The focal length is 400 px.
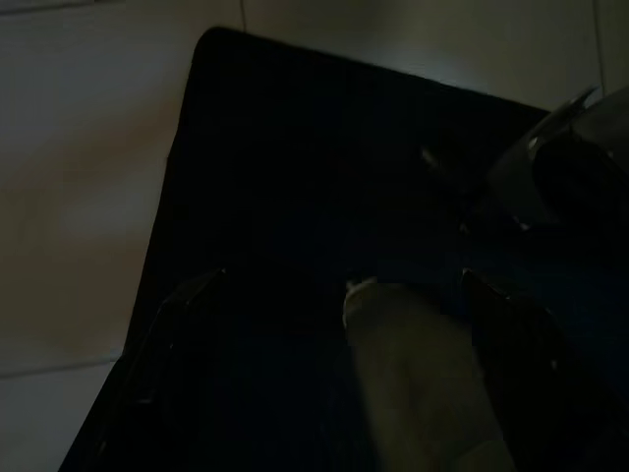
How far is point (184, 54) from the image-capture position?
644 millimetres

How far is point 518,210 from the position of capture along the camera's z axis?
1.153ft

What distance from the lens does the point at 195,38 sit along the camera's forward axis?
0.646 metres

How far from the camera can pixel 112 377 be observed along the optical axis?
0.068m

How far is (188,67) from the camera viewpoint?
0.642m

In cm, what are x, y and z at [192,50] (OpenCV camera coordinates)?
(-20.6, -30.9, 64.5)

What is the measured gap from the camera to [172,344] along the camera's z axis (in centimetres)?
7.2

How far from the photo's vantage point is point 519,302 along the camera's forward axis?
3.24 inches

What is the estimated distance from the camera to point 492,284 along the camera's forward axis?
92mm

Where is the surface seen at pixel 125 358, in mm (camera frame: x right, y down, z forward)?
(-35, 22, 71)

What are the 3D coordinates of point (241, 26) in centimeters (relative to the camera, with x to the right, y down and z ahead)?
(-12.5, -35.1, 64.7)

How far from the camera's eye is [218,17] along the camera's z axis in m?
0.649
